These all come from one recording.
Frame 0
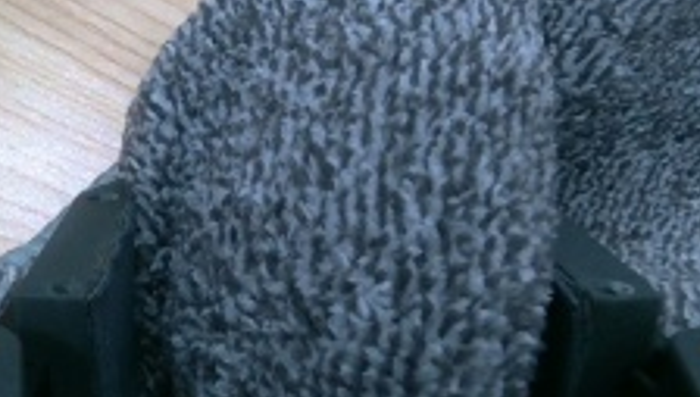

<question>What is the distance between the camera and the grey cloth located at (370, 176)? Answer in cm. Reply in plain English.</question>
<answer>7.0 centimetres or so.</answer>
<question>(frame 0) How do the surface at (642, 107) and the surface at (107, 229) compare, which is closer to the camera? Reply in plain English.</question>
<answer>The surface at (107, 229), I think.</answer>
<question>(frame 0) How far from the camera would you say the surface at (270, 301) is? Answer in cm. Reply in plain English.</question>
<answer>Looks like 6.9 centimetres.</answer>
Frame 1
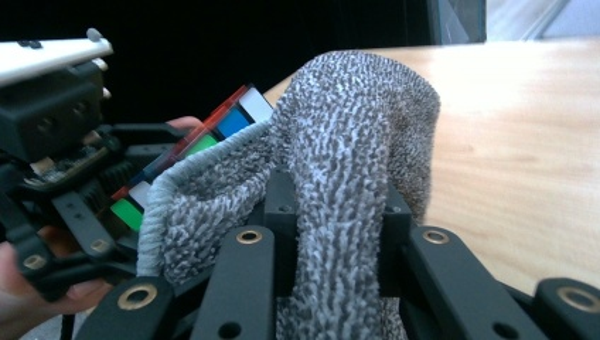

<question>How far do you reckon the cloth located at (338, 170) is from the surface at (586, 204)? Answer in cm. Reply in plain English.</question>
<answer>Looks like 23.6 centimetres.</answer>
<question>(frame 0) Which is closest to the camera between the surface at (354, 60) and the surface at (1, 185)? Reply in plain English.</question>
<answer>The surface at (354, 60) sits closer.</answer>
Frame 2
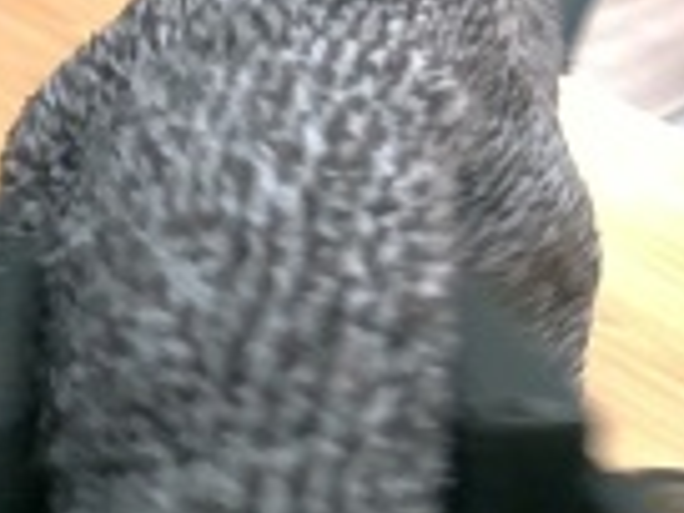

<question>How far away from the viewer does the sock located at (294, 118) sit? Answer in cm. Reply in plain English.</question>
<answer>About 7.9 centimetres from the camera.</answer>
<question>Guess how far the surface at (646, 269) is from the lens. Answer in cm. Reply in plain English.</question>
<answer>Estimated at 44.6 centimetres.</answer>
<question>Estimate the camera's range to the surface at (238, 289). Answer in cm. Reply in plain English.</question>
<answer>About 7.3 centimetres from the camera.</answer>
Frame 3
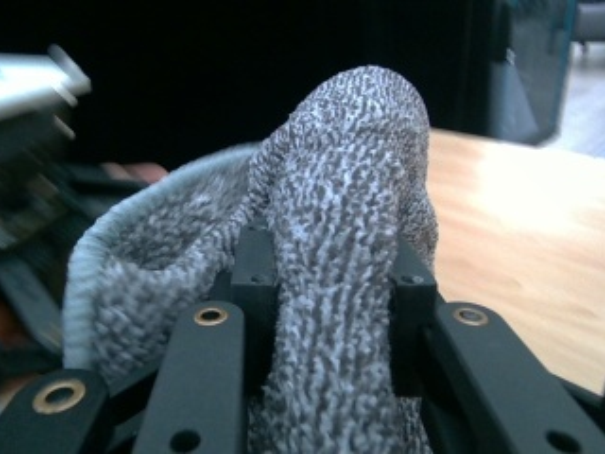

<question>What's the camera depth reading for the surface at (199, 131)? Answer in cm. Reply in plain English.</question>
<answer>112.8 centimetres.</answer>
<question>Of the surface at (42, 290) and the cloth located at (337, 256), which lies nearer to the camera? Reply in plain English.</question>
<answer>It's the cloth located at (337, 256).</answer>
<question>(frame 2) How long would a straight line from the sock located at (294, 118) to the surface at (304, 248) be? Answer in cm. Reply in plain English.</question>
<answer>Around 1.0 centimetres.</answer>
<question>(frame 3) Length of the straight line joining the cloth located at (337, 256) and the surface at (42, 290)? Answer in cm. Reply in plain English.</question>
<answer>About 11.9 centimetres.</answer>
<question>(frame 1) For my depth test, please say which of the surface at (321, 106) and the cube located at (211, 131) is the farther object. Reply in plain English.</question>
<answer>It's the cube located at (211, 131).</answer>
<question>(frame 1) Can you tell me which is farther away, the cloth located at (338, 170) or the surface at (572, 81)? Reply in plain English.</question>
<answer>the surface at (572, 81)</answer>
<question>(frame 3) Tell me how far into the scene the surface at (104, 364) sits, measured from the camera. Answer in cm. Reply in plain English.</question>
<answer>Looks like 8.5 centimetres.</answer>
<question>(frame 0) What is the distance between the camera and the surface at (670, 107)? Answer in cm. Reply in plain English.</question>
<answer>Approximately 11.0 centimetres.</answer>
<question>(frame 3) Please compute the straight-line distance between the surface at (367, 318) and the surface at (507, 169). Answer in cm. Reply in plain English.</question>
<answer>Roughly 47.4 centimetres in a straight line.</answer>
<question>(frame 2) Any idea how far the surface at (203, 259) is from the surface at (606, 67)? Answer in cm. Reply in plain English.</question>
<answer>About 237.0 centimetres, straight-line.</answer>
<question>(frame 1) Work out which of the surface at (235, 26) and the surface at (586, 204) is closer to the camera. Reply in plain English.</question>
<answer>The surface at (586, 204) is nearer the lens.</answer>
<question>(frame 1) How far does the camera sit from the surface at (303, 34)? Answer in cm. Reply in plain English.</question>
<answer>I'd estimate 143.1 centimetres.</answer>
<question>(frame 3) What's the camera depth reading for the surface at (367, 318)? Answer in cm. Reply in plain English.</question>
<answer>Approximately 7.2 centimetres.</answer>
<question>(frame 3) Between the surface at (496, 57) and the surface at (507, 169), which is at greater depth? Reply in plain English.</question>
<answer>I'd go with the surface at (496, 57).</answer>
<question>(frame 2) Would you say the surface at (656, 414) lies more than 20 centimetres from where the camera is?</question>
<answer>Yes</answer>
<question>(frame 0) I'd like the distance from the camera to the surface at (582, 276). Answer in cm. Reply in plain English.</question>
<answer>Roughly 7.5 centimetres from the viewpoint.</answer>
